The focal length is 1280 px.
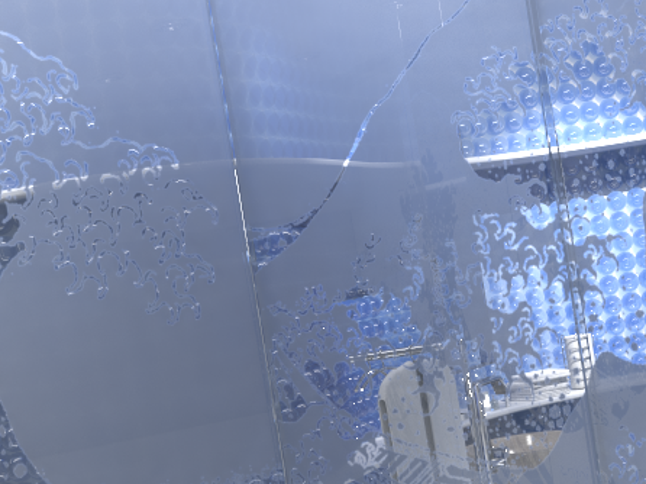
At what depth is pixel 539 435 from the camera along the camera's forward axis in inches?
159

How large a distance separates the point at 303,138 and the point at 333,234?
0.29 meters

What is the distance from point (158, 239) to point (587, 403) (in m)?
1.48

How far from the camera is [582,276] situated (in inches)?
163

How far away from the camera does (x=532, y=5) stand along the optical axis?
13.6 ft

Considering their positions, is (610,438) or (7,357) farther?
(610,438)

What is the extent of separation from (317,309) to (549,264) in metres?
0.81

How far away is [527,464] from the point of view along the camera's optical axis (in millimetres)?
4021

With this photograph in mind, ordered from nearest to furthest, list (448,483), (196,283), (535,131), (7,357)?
(7,357), (196,283), (448,483), (535,131)

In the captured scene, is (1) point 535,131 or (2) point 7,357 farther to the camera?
(1) point 535,131

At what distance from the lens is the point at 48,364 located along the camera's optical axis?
343 centimetres

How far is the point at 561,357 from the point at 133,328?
4.58ft

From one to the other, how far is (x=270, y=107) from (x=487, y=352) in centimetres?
101

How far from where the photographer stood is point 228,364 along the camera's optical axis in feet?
12.0

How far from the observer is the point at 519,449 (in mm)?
4012

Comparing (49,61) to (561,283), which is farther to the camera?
(561,283)

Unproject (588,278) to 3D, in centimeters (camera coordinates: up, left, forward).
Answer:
(-12, -83, 415)

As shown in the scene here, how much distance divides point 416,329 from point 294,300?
16.0 inches

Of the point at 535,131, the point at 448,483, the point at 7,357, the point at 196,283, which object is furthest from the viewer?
the point at 535,131

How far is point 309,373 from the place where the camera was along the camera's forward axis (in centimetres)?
373

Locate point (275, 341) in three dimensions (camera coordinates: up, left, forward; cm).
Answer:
(-29, 14, 370)

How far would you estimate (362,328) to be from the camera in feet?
12.5

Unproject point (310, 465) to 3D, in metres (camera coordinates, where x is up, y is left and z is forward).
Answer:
(-0.65, 0.03, 3.71)
